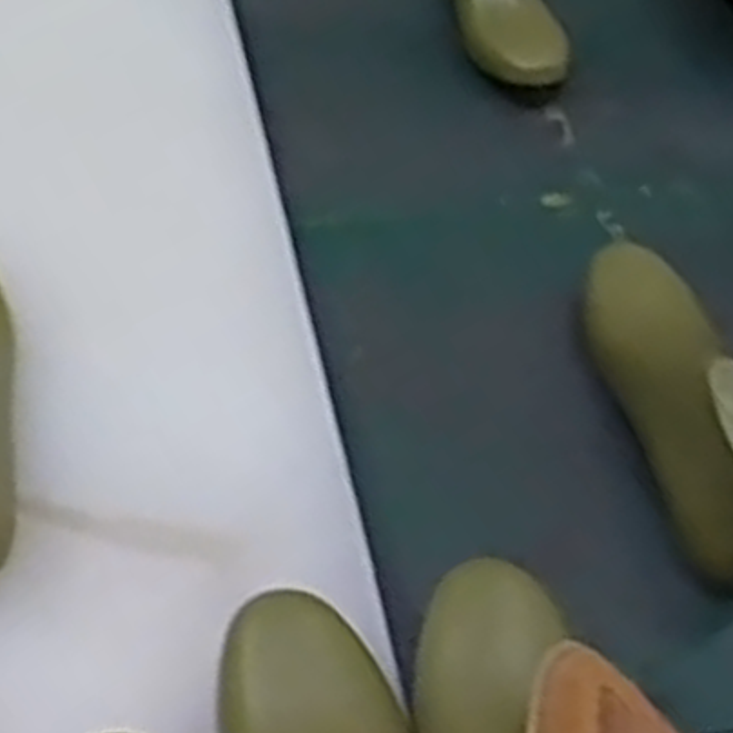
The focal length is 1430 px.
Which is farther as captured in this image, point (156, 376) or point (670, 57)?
point (670, 57)

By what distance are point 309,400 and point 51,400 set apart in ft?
0.44

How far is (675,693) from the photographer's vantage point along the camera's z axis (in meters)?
0.72

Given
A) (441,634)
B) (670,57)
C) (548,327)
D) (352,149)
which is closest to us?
(441,634)

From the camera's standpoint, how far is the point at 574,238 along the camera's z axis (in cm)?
94.2

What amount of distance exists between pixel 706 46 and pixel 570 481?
522 mm

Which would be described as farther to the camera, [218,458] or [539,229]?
[539,229]

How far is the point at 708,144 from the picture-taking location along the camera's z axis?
102.7 cm

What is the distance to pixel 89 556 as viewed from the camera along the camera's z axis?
688 millimetres

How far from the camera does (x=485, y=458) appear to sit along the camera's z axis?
2.648 feet

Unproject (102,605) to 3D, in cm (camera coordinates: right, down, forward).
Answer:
(-12.1, 10.9, 67.3)

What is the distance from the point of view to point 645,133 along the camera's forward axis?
103.4 cm

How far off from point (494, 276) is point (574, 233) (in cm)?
7.9

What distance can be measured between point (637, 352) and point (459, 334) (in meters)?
0.11

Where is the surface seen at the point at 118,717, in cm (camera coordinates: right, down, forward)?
(-10.6, 15.1, 63.2)

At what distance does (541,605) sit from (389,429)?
204mm

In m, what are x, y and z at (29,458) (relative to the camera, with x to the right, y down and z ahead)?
(-0.168, 0.045, 0.726)

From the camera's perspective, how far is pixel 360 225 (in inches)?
36.88

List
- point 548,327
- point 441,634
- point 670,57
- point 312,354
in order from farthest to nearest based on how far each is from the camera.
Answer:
point 670,57 > point 548,327 > point 312,354 > point 441,634

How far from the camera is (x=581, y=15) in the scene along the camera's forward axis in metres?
1.13

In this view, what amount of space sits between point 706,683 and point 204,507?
0.870 feet

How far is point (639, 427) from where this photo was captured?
805 millimetres

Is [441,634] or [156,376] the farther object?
[156,376]
